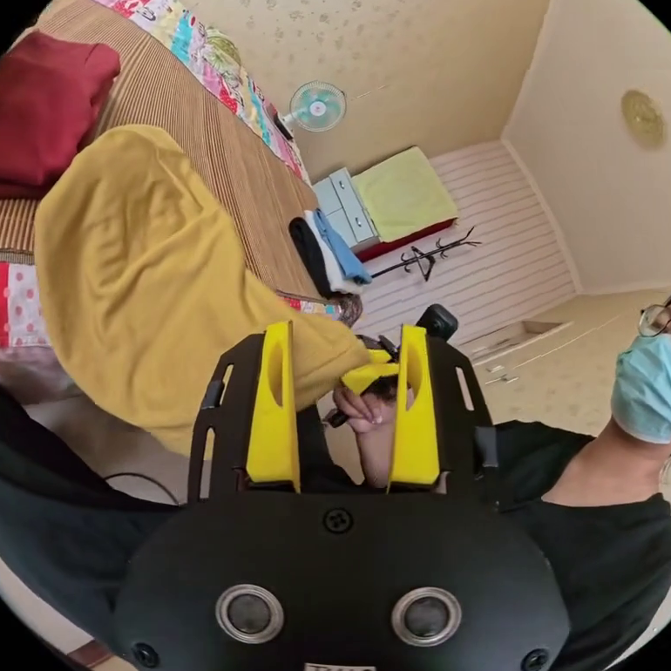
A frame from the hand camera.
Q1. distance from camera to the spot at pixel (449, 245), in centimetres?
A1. Estimated at 226.5 centimetres.

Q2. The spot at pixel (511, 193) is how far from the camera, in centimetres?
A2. I'd estimate 219.1 centimetres.

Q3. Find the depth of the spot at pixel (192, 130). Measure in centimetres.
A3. I'd say 42.6 centimetres.

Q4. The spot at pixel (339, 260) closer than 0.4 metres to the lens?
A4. no

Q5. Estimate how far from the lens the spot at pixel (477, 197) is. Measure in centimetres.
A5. Estimated at 230.2 centimetres.

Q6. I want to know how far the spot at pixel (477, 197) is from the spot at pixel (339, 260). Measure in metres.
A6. That's roughly 2.531 metres.

